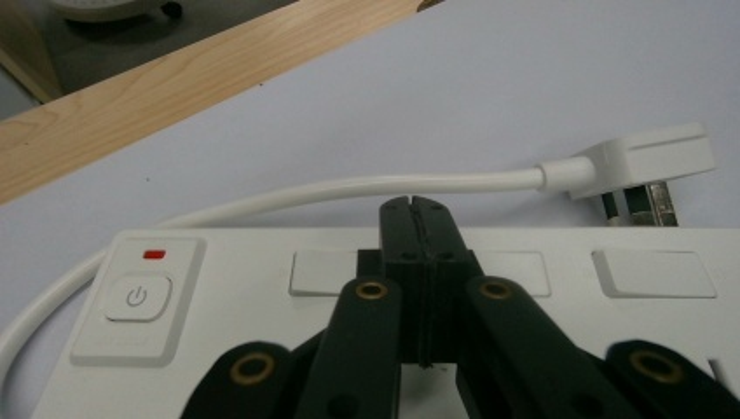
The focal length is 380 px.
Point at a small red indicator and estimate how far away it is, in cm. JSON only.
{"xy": [156, 254], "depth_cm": 11.6}
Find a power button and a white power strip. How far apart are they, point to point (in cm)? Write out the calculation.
Power button: at (140, 292), depth ≈ 10.9 cm
White power strip: at (199, 292), depth ≈ 11.1 cm
Offset in the image plane ≈ 1.6 cm
Depth offset = 11.1 − 10.9 = 0.2 cm
Straight-line distance = √(offset in the image plane² + depth offset²) = √(1.6² + 0.2²) = 1.6 cm
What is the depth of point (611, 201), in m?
0.134
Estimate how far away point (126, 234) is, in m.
0.123
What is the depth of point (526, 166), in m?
0.161
